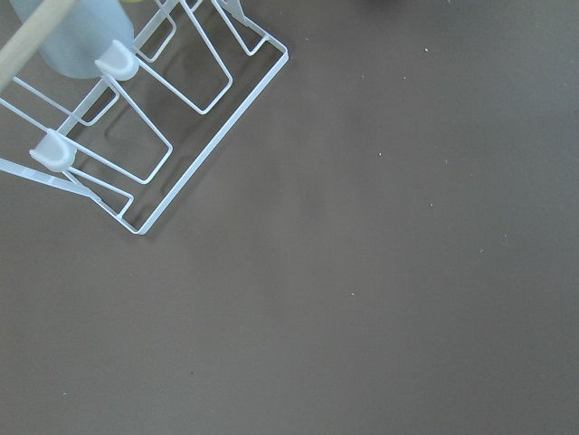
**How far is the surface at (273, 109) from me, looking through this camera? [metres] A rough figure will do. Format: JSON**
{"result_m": 0.41}

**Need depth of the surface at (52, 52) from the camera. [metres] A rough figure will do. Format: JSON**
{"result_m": 0.31}

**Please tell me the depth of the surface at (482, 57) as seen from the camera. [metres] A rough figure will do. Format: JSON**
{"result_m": 0.40}

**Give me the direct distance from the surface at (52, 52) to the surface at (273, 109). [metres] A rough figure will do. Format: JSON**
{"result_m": 0.19}

